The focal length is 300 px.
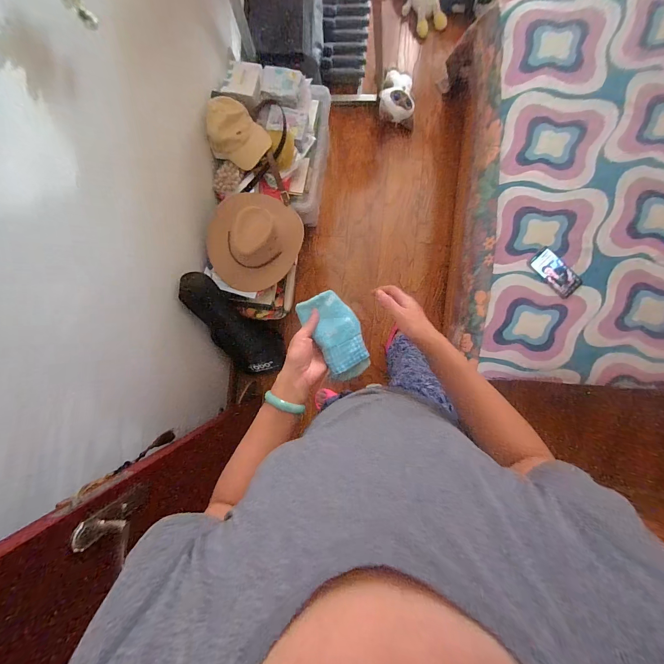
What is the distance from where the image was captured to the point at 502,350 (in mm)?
943

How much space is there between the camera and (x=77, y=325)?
0.657m

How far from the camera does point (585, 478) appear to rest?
29.5 centimetres

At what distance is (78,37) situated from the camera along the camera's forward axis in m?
0.599

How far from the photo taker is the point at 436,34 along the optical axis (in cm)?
141.2

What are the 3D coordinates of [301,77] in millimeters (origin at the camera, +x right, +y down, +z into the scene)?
(-109, -911, 1083)

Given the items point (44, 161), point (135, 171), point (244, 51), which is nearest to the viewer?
point (44, 161)

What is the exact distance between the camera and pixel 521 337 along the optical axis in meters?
0.923

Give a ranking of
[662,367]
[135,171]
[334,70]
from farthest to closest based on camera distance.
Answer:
1. [334,70]
2. [662,367]
3. [135,171]

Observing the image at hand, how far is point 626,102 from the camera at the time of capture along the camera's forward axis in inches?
35.35

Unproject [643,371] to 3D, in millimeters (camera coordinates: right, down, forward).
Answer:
(920, 116, 895)

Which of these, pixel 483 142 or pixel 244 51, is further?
pixel 244 51

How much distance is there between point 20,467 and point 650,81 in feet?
6.064

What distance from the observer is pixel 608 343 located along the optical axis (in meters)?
0.889

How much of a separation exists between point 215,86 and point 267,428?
1189 millimetres

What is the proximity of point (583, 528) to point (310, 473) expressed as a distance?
21.8cm

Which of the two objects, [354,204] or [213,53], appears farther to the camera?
[354,204]

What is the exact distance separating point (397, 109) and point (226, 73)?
717 millimetres

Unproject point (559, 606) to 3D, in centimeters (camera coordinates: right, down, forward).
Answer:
(12.5, 15.1, 16.6)

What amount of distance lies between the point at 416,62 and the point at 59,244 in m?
1.710

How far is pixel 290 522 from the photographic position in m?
0.249

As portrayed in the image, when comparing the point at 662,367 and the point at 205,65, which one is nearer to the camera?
the point at 662,367

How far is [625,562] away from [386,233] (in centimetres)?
137.0
